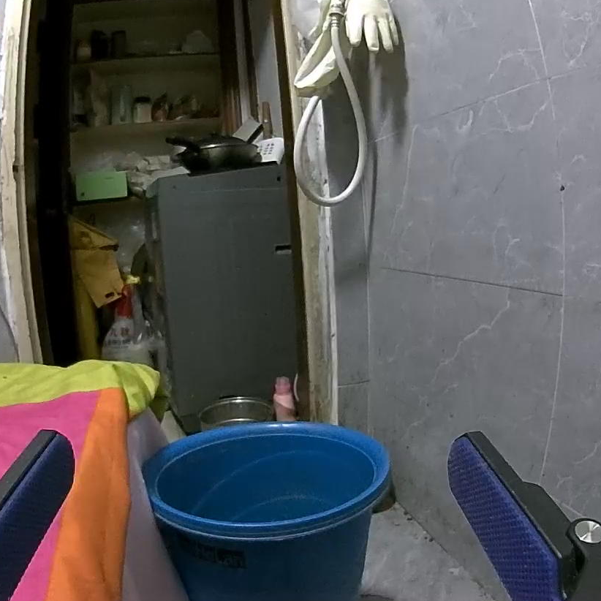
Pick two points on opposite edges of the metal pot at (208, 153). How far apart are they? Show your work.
Physical span ≈ 29.5 cm
Opposite edges: (177, 154), (258, 151)
Apparent span = √((258 - 177)² + (154 - 151)²) = 81 px
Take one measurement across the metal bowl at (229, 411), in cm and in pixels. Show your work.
Physical span ≈ 22.2 cm
Opposite edges: (199, 416), (271, 405)
Apparent span = √((271 - 199)² + (416 - 405)²) = 73 px
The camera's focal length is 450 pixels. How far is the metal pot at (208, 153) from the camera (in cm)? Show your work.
Depth = focal length · physical span / apparent span = 450 · 29.5 / 81 = 163.9 cm
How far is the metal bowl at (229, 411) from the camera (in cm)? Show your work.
Depth = focal length · physical span / apparent span = 450 · 22.2 / 73 = 136.8 cm
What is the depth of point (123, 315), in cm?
185.3
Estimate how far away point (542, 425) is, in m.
0.537
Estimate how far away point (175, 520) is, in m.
0.357
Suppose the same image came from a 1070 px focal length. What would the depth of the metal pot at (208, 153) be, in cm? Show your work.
Depth = focal length · physical span / apparent span = 1070 · 29.5 / 81 = 389.7 cm
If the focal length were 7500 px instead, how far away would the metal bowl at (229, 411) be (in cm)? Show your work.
Depth = focal length · physical span / apparent span = 7500 · 22.2 / 73 = 2280.8 cm
